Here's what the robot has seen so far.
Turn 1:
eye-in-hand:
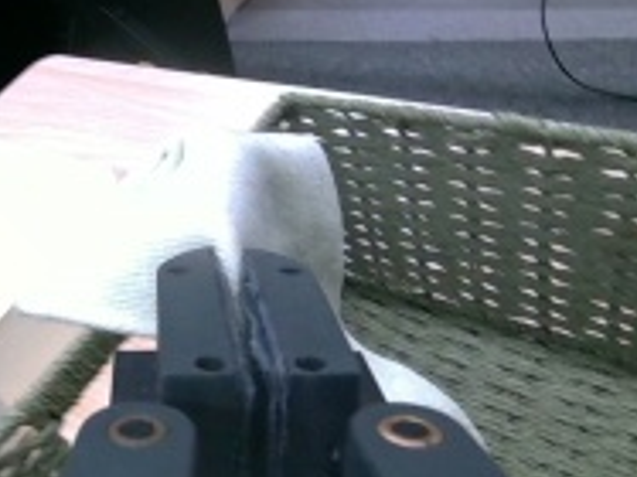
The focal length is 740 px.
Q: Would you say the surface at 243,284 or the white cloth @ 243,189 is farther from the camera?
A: The white cloth @ 243,189
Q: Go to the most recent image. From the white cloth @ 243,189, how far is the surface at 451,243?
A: 8.5 inches
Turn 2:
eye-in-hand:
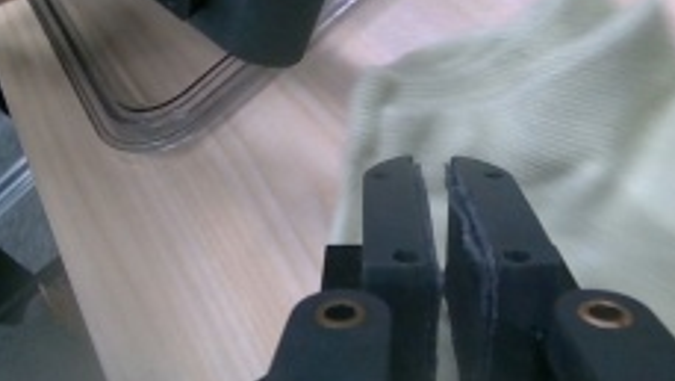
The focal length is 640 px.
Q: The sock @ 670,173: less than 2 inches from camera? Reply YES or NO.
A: NO
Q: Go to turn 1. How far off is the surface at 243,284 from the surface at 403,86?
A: 59.6 inches
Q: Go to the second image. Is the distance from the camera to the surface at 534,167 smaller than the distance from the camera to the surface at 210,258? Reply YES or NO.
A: YES
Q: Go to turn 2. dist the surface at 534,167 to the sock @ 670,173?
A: 0.8 inches
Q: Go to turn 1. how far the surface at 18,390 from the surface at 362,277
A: 7.4 inches
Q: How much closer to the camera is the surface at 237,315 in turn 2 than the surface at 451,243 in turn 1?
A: 7.2 inches
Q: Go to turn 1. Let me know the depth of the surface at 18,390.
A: 14.1 inches
